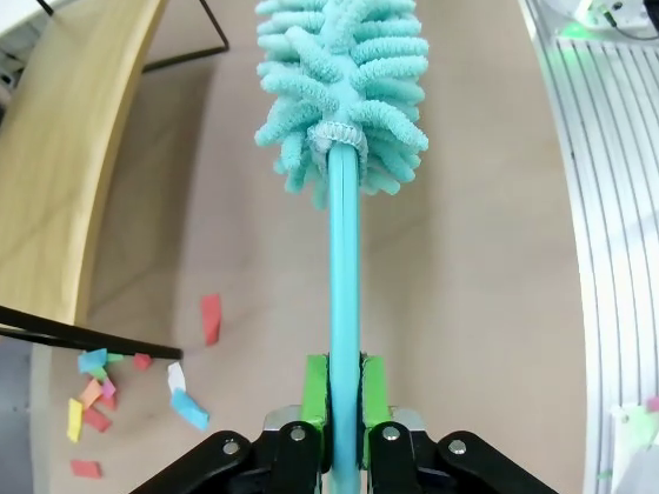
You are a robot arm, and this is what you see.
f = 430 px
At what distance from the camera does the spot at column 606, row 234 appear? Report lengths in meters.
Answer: 0.49
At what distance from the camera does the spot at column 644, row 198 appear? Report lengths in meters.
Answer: 0.50
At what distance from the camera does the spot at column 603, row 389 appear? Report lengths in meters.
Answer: 0.44
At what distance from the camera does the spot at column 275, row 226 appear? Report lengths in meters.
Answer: 0.43
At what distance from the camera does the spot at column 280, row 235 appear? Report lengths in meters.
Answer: 0.43
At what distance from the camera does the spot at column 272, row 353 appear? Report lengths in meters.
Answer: 0.39
